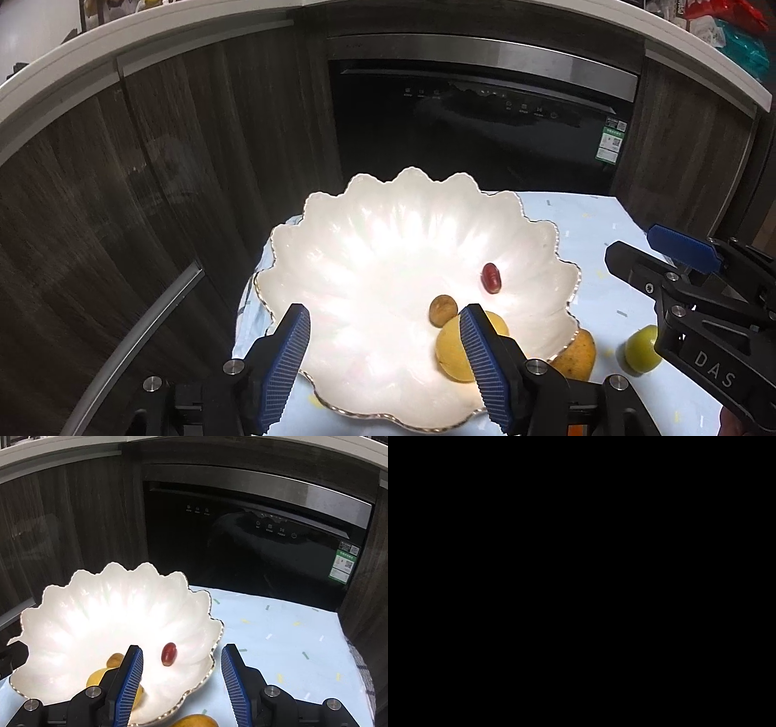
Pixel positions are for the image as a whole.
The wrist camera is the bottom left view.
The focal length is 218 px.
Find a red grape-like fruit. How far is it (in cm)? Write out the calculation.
Pixel: (169, 654)
Endpoints: (167, 666), (170, 642)
Size in the image = sqrt((170 - 167)**2 + (666 - 642)**2) = 24 px
Actual size ~ 3.3 cm
Distance = focal length * actual size / size in the image = 218 * 3.3 / 24 = 30.0 cm
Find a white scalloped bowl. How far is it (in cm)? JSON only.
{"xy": [108, 611], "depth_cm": 35.0}
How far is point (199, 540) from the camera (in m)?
0.56
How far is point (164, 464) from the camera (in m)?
0.50
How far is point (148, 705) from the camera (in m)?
0.22
